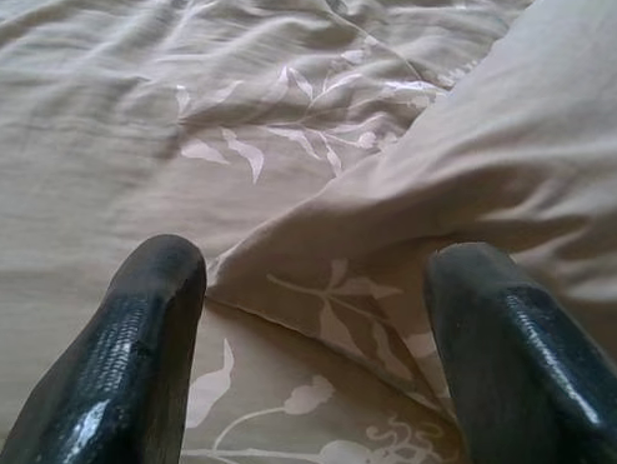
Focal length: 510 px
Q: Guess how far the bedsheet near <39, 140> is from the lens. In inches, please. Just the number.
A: 12.9
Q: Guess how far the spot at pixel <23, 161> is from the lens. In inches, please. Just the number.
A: 12.6
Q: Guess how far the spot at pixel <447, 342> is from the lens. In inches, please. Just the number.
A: 3.8
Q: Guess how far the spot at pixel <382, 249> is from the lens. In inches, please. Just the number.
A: 9.7
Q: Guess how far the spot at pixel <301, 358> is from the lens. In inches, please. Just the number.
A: 10.9
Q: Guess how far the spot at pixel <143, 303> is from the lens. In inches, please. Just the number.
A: 2.7
